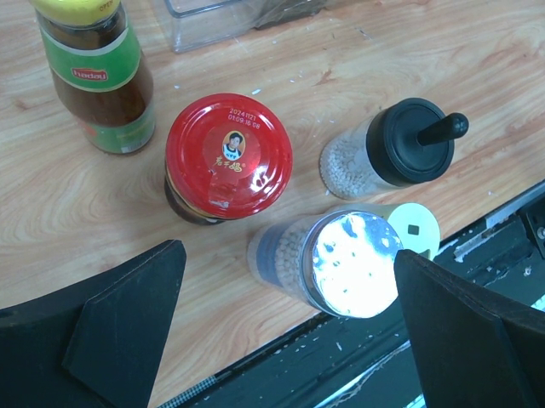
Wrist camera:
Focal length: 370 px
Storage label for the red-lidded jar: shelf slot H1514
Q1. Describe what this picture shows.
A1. Several jars and bottles stand on a light wooden surface, seen from above, with two dark gripper fingers reaching in from the bottom of the view.

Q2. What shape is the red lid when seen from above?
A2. The red lid is round.

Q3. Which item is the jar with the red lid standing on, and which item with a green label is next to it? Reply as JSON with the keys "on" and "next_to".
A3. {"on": "wooden surface", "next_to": "bottle with a green label"}

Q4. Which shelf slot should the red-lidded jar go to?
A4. The red-lidded jar should go to shelf slot H1514.

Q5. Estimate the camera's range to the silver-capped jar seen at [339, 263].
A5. Around 18.6 centimetres.

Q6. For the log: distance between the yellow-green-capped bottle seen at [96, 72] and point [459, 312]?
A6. Around 17.2 centimetres.

